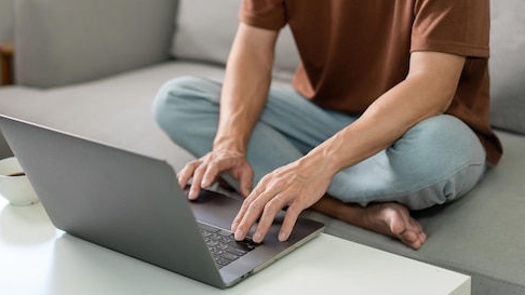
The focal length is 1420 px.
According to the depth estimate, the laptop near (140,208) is 7.5 ft from the camera.
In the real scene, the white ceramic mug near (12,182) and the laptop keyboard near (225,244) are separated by 1.5 ft, point to point.
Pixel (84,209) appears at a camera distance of 7.9 ft.
